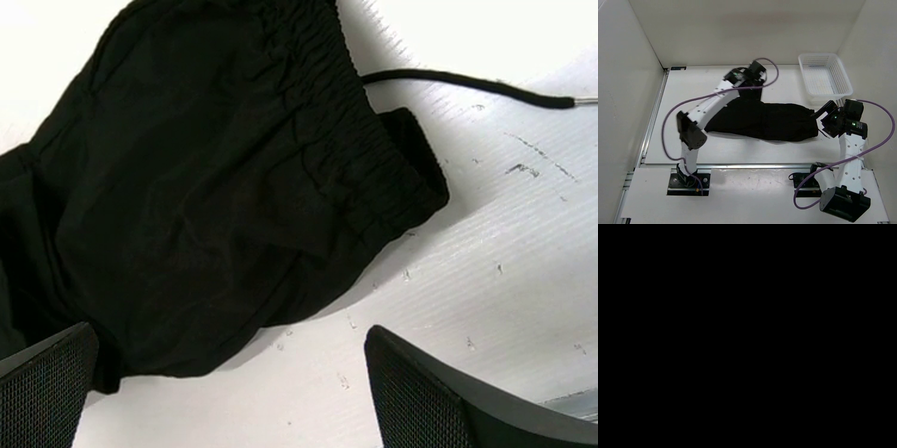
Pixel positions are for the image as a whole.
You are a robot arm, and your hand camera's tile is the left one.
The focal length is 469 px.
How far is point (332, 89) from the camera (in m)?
0.226
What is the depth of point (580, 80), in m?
0.216
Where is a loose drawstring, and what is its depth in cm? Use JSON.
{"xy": [487, 86], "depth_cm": 23.5}
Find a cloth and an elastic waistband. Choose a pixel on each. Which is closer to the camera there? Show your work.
Cloth: at (178, 200), depth ≈ 29.9 cm
Elastic waistband: at (344, 142), depth ≈ 22.6 cm
Depths: 22.6 < 29.9
Closer: elastic waistband
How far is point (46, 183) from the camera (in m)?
0.386
